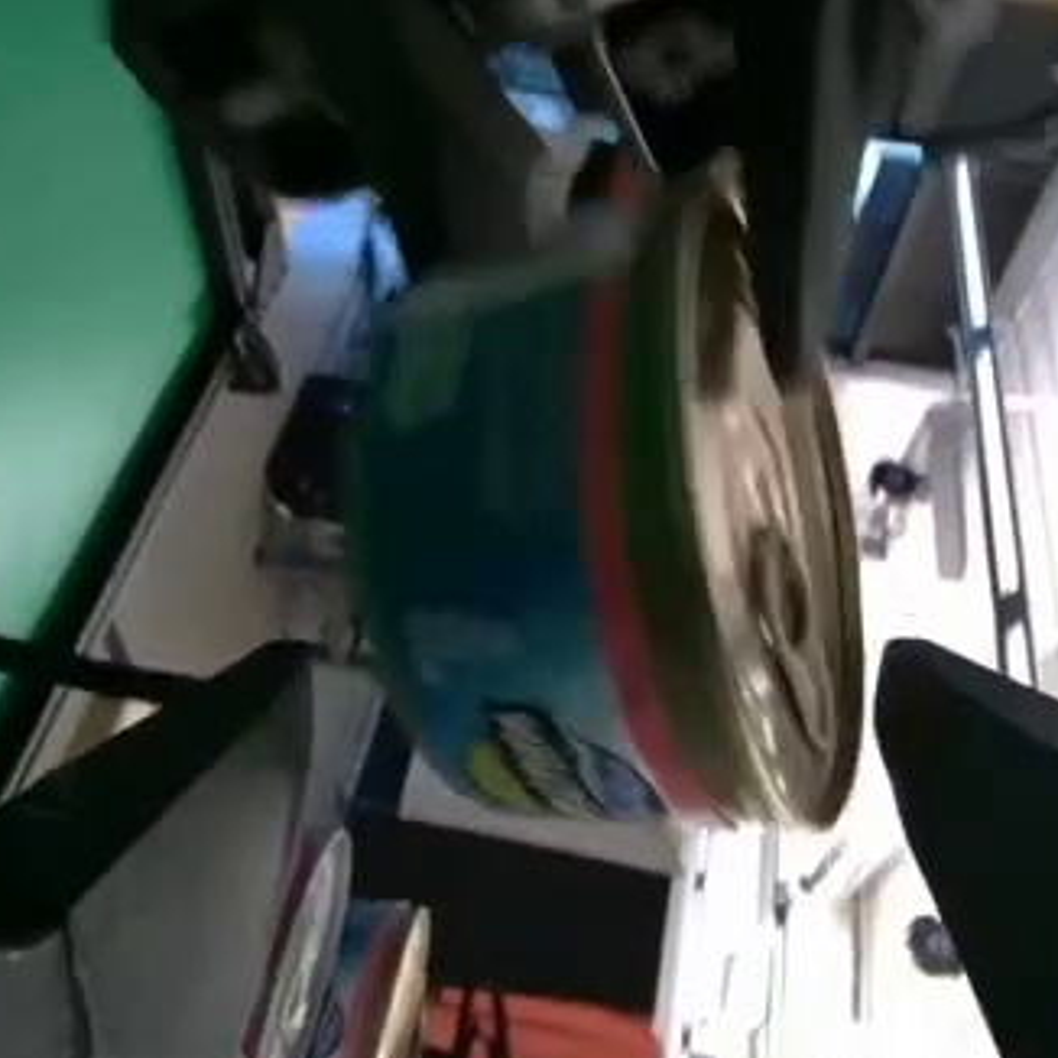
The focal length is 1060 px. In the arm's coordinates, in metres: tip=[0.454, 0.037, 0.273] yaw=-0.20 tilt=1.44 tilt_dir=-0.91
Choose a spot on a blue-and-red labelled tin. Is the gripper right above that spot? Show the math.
Blue-and-red labelled tin: at (365, 1043)
Where the gripper would land: (620, 694)
Offset right in the image ≈ -0.030 m
Offset up in the image ≈ -0.296 m
Image right, in the arm's axes = (cos(yaw), sin(yaw)) = (cos(-0.20), sin(-0.20)) = (0.980, -0.199)
Image up, in the arm's axes = (-sin(yaw), cos(yaw)) = (0.199, 0.980)
Move = offset right × image right + offset up × image up = -0.030 × (0.980, -0.199) + (-0.296) × (0.199, 0.980) = (-0.088, -0.284) m
New position = tip + move = (0.454, 0.037) + (-0.088, -0.284) = (0.366, -0.247) m
Length of the move = √((-0.088)² + (-0.284)²) = 0.297 m
Lined up (within 0.02 m)? 0.297 ≥ 0.02, so no
